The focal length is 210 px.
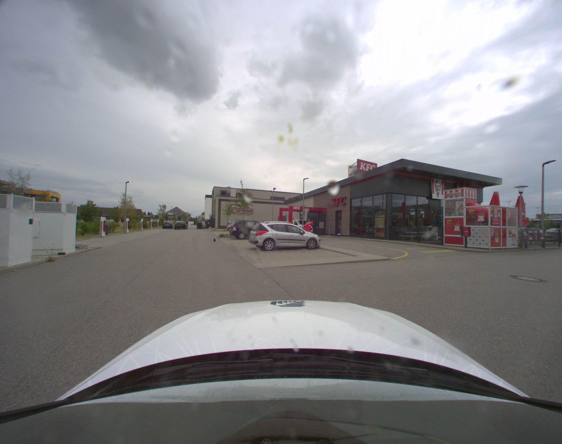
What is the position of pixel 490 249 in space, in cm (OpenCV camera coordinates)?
(1164, 158, 1188)

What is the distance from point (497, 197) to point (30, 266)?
2781cm

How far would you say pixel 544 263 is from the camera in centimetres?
873

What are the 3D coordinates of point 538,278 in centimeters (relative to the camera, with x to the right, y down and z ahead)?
(749, 167, 622)

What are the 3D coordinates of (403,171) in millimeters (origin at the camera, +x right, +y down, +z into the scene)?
(10327, -4256, 18251)

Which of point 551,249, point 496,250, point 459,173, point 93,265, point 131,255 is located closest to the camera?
point 93,265

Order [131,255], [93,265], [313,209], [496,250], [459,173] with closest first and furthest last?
[93,265] < [131,255] < [496,250] < [459,173] < [313,209]

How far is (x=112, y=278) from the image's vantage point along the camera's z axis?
5.47 m

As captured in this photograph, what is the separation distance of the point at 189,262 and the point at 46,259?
560 centimetres

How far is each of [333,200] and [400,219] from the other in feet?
26.5

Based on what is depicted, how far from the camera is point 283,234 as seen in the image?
1115 cm

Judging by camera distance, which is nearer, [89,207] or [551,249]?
[551,249]

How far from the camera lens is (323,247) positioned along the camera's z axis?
40.7 feet

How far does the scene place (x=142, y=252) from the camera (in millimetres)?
10416

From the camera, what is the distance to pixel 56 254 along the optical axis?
8.92 metres

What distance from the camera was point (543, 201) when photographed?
48.2ft

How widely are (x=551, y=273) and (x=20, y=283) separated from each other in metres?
15.4

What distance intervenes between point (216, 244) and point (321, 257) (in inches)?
300

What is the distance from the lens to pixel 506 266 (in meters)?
7.79

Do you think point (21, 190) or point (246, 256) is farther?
point (21, 190)

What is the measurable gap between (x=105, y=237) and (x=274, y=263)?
1972 centimetres

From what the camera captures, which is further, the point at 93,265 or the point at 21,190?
the point at 21,190

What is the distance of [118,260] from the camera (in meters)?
8.10
